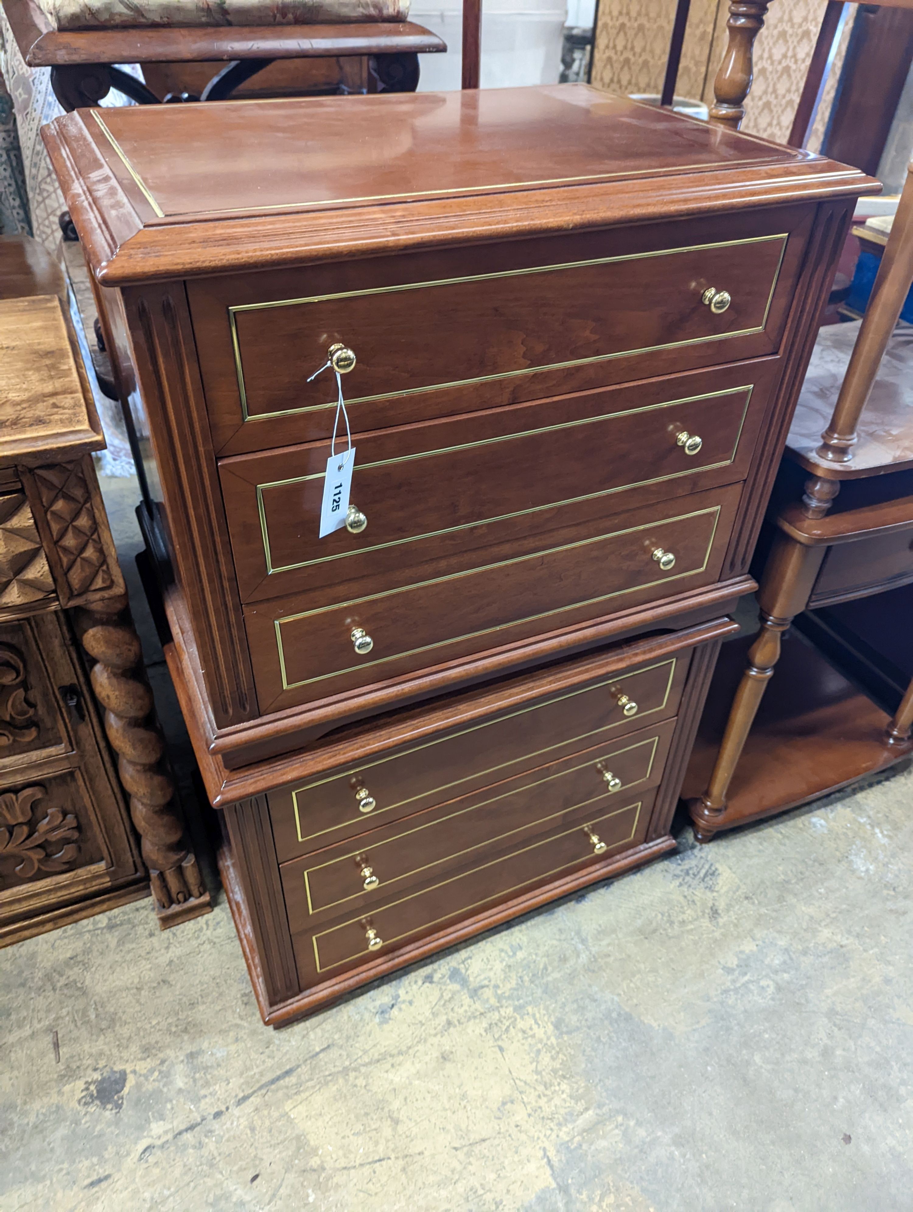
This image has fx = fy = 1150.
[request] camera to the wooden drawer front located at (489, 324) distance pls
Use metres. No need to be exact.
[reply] Roughly 1.17 metres from the viewpoint.
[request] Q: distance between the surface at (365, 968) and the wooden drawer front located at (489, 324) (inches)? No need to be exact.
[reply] Straight line: 39 inches.
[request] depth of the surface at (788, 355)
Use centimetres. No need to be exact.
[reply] The camera is 138 centimetres from the surface at (788, 355).
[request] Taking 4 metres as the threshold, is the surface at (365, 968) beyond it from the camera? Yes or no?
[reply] no
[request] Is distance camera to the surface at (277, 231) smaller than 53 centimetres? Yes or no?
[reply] no
